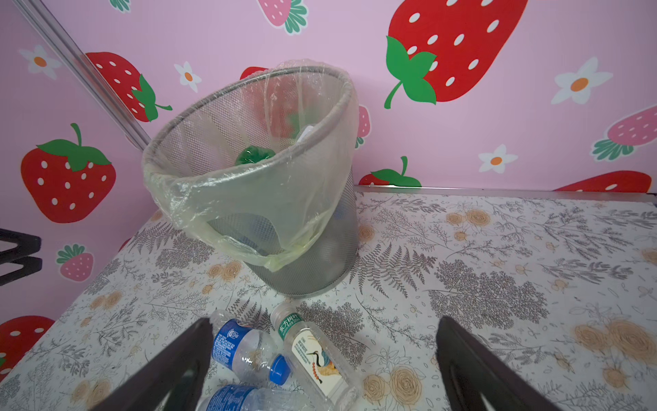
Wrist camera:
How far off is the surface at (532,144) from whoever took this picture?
The range from the camera to the surface at (532,144) is 41.7 centimetres.
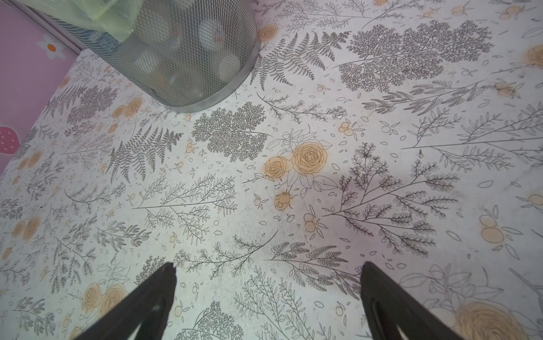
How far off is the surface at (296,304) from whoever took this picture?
The range from the camera to the surface at (296,304) is 17.1 centimetres.
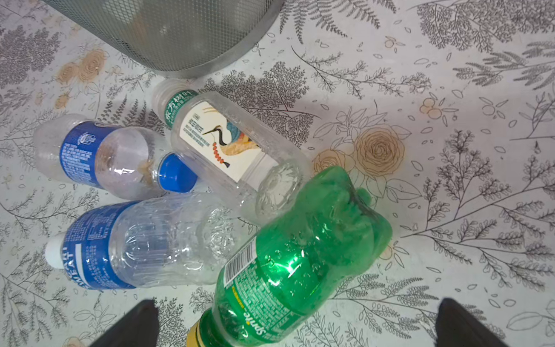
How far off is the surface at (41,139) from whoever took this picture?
The range from the camera to the surface at (41,139) is 27.1 centimetres.
